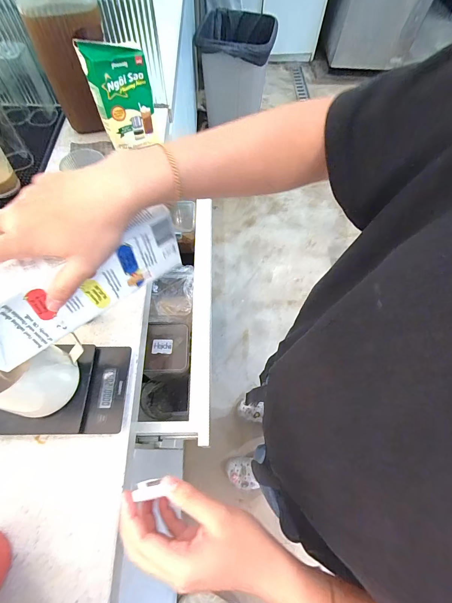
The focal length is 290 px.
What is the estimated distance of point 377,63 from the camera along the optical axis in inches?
71.62

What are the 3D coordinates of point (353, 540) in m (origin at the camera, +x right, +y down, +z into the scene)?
(0.087, 0.163, 0.200)

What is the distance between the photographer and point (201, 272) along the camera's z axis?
0.596 meters

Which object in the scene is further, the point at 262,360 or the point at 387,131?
the point at 262,360

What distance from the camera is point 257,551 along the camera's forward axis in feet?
0.729

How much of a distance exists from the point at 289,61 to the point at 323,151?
2.138 meters

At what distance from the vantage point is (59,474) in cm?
38.3

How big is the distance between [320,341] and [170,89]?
91.23 inches

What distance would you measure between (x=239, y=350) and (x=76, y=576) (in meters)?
0.941

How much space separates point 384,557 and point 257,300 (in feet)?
3.877

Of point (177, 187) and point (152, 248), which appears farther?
point (152, 248)

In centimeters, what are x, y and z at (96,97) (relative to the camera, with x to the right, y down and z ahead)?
(-24.8, -39.1, 56.2)

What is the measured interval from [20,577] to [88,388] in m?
0.210

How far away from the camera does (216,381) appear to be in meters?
1.174

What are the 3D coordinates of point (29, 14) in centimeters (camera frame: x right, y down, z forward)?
(-32.6, -47.6, 48.8)

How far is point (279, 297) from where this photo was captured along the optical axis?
134.7 cm

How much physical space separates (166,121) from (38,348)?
27.16 inches

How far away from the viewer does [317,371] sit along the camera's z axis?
0.250 meters

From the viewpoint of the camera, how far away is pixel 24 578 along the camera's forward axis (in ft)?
1.089

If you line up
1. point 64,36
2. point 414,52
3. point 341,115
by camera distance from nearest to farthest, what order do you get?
1. point 341,115
2. point 64,36
3. point 414,52

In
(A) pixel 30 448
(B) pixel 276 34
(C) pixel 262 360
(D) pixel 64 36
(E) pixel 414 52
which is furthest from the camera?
(E) pixel 414 52

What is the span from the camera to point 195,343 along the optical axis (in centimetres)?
57.7

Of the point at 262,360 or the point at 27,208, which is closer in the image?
the point at 27,208
